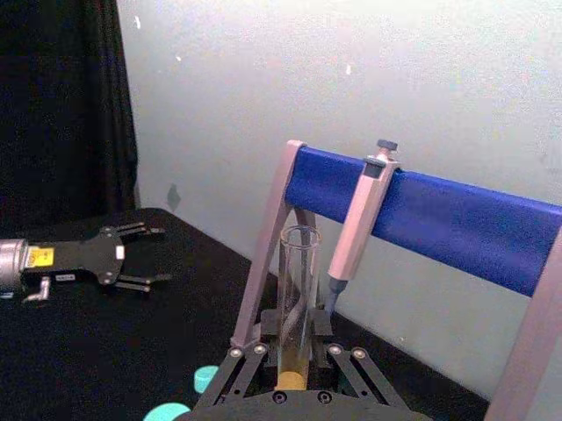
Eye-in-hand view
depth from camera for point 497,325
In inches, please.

15.3

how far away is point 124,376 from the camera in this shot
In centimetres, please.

39.7

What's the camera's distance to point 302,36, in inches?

19.7

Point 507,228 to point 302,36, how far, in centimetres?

38.7

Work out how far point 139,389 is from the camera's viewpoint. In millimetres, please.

382

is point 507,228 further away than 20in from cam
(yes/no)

no

